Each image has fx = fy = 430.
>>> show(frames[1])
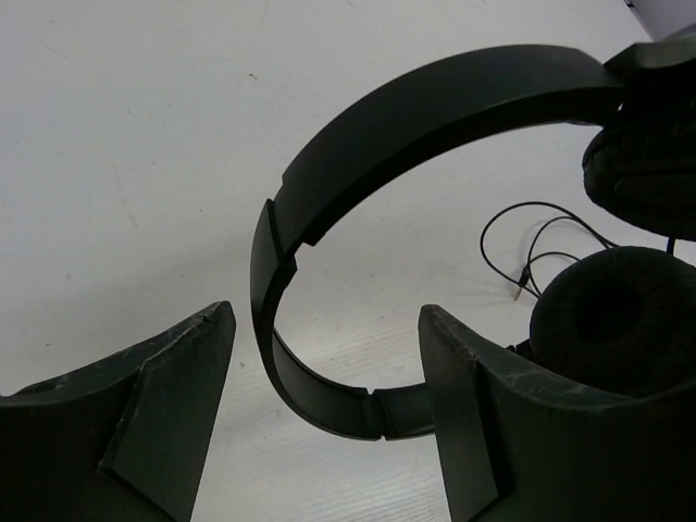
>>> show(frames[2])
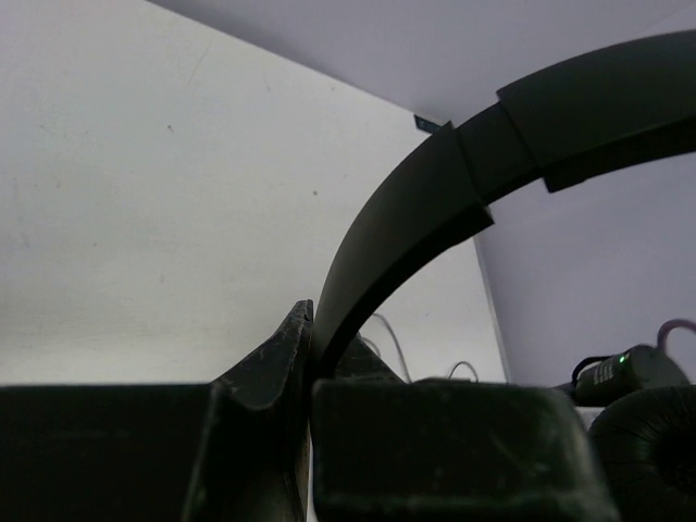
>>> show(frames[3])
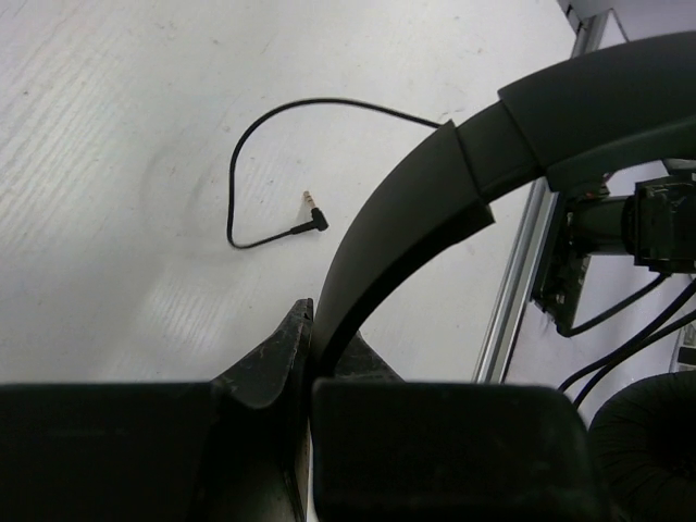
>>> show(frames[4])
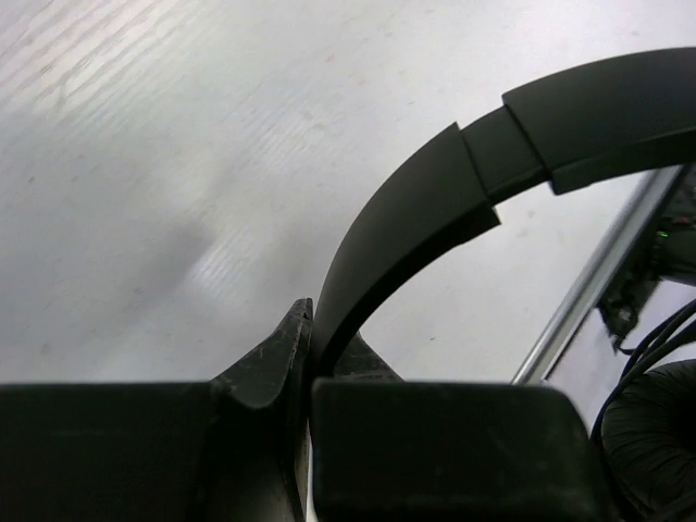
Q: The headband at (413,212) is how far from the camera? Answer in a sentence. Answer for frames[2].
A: The distance between the lens and the headband at (413,212) is 7.0 cm.
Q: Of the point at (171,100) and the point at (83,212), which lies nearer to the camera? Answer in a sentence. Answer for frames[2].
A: Between the point at (171,100) and the point at (83,212), the lens is nearest to the point at (83,212).
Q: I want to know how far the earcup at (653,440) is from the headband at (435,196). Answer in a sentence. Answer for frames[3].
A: The distance from the earcup at (653,440) to the headband at (435,196) is 13.0 cm.
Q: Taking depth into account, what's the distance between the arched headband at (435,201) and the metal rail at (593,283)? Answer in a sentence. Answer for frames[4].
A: Taking depth into account, the arched headband at (435,201) and the metal rail at (593,283) are 40.9 cm apart.
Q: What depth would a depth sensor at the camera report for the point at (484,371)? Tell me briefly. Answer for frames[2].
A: The point at (484,371) is at a depth of 75.3 cm.
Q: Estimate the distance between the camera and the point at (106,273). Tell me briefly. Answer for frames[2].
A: The point at (106,273) is at a depth of 40.5 cm.
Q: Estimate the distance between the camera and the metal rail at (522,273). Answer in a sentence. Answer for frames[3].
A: The metal rail at (522,273) is at a depth of 42.2 cm.
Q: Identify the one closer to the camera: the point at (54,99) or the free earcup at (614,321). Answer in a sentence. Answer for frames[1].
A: Of the point at (54,99) and the free earcup at (614,321), the lower depth value goes to the free earcup at (614,321).
